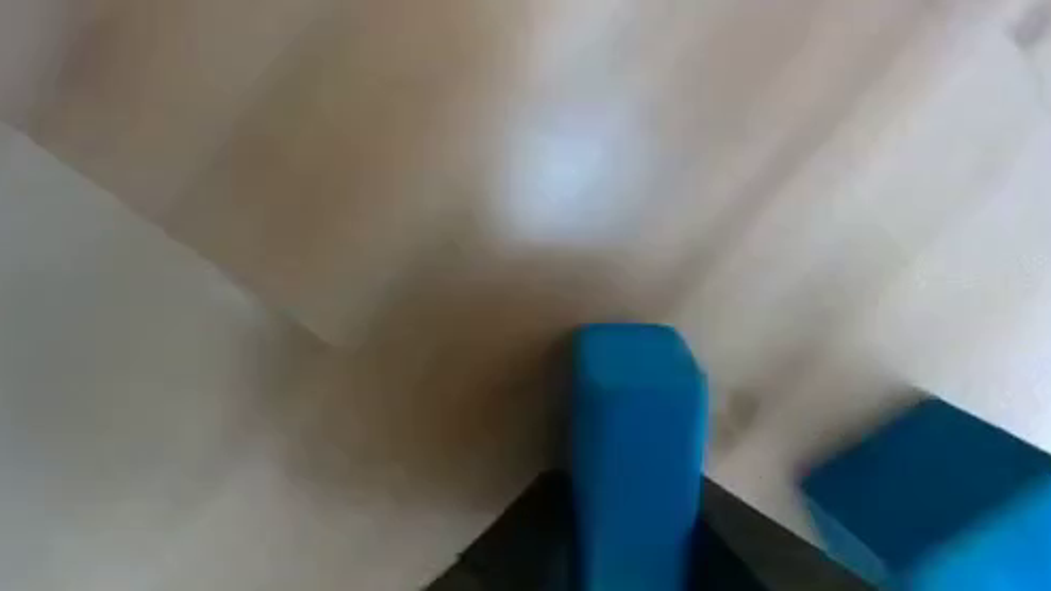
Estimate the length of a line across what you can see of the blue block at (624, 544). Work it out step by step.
True size ≈ 1.4 cm
Edges: (573, 544), (688, 544)
Apparent size = 688 - 573 = 115 px
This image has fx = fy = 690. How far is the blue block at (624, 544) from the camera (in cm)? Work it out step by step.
Distance = focal length · true size / apparent size = 690 · 1.4 / 115 = 8.4 cm
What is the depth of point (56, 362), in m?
0.084
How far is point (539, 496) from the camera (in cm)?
9.3
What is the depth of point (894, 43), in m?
0.098
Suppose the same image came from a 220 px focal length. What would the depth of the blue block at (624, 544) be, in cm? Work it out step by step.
Distance = focal length · true size / apparent size = 220 · 1.4 / 115 = 2.7 cm
